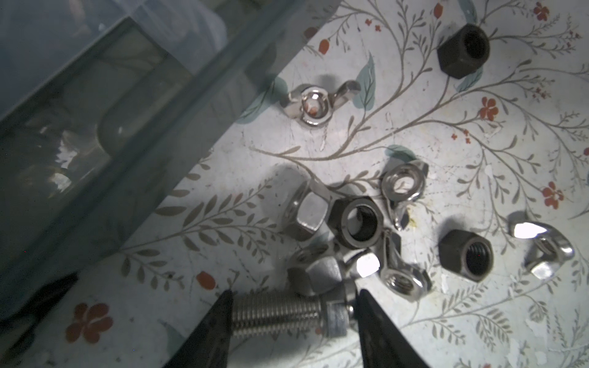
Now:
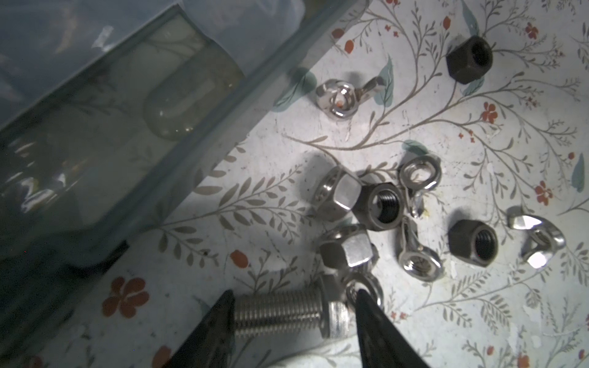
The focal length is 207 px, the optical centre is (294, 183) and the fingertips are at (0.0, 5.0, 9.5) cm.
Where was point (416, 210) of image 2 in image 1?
[399, 222]
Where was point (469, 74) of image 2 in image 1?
[462, 68]
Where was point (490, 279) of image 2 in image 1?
[488, 292]
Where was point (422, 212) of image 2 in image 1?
[407, 223]
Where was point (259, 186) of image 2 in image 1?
[226, 204]
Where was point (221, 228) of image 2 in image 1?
[186, 249]
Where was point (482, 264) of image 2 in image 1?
[474, 279]
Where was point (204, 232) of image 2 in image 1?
[168, 255]
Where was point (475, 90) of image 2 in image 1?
[472, 84]
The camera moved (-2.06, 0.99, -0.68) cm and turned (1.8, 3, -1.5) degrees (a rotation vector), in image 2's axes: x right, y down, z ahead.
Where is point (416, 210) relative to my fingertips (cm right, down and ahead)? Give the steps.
In image 1: (399, 222)
Lens distortion: small
Without the rotation = (399, 222) rotated by (-1.8, -3, 1.5) degrees = (385, 230)
Shift in x = 385 - 416 = -31 px
Pixels from centre = 385 - 294 = 91 px
Depth = (focal length · move right - pixels from centre · move ahead) / shift = (207 · (-2.06) - 91 · (-0.68)) / (-31) = (-426.42 - (-61.88)) / (-31) = -364.54 / (-31) = 11.8 cm
Right of the camera = (x - centre x) · depth / focal length = (416 - 294) · 11.8 / 207 = 7.0 cm
Down from the camera = (y - centre y) · depth / focal length = (210 - 183) · 11.8 / 207 = 1.5 cm
Offset = (right, down, depth) - fingertips = (7.0, 1.5, 11.8) - (0.0, 5.0, 9.5) = (7.0, -3.5, 2.3) cm
Between the fingers? no
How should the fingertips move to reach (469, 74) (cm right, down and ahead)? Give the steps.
In image 1: (462, 68)
Lens distortion: small
Without the rotation = (462, 68) rotated by (-1.8, -3, 1.5) degrees = (445, 85)
Shift in x = 445 - 469 = -24 px
Pixels from centre = 445 - 294 = 151 px
Depth = (focal length · move right - pixels from centre · move ahead) / shift = (207 · (-2.06) - 151 · (-0.68)) / (-24) = (-426.42 - (-102.68)) / (-24) = -323.74 / (-24) = 13.5 cm
Right of the camera ≈ 11.5 cm
Down from the camera ≈ -6.7 cm
Offset = (right, down, depth) - fingertips = (11.5, -6.7, 13.5) - (0.0, 5.0, 9.5) = (11.5, -11.7, 4.0) cm
Between the fingers? no
